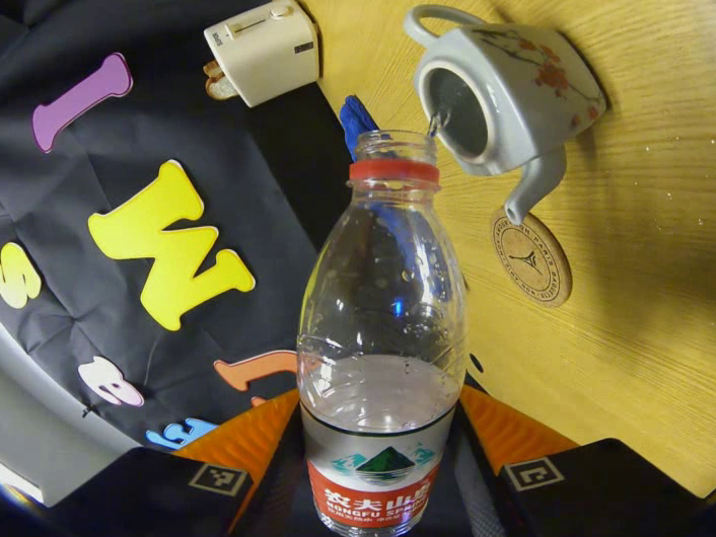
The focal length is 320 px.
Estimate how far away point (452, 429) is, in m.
0.107
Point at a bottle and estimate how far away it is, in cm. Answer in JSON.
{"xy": [383, 322], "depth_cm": 9.0}
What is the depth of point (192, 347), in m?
0.643
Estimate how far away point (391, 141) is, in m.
0.089
